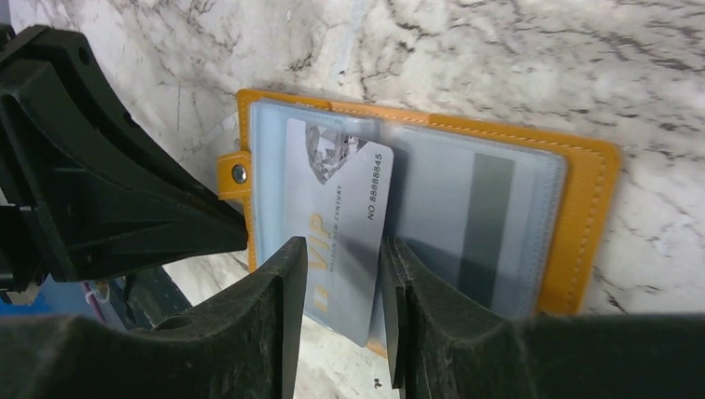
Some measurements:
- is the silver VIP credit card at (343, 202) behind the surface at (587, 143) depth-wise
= Yep
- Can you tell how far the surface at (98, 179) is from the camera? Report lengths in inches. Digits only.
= 7
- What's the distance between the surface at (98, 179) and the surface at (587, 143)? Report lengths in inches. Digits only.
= 7
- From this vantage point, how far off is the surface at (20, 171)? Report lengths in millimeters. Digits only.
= 149
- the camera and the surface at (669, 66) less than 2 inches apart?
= Nope
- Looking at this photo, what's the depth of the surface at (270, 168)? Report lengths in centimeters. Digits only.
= 18
